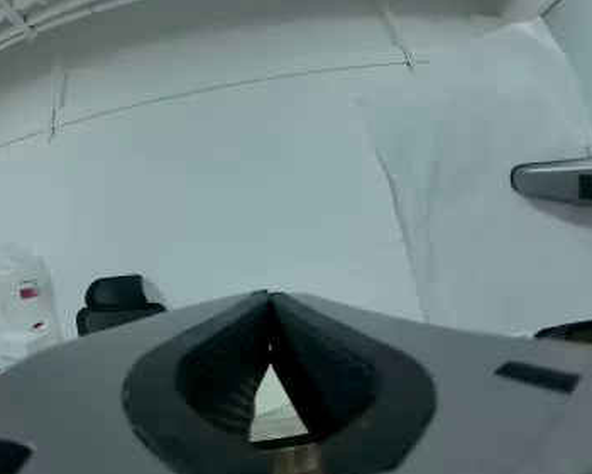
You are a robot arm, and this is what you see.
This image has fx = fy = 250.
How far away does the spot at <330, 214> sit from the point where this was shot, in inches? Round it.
~55 inches
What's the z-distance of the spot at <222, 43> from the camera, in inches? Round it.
~51 inches
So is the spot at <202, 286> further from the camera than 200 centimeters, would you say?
no
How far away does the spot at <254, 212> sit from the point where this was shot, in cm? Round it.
~135 centimeters
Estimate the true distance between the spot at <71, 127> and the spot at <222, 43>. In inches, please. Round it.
~47 inches
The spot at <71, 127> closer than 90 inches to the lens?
yes
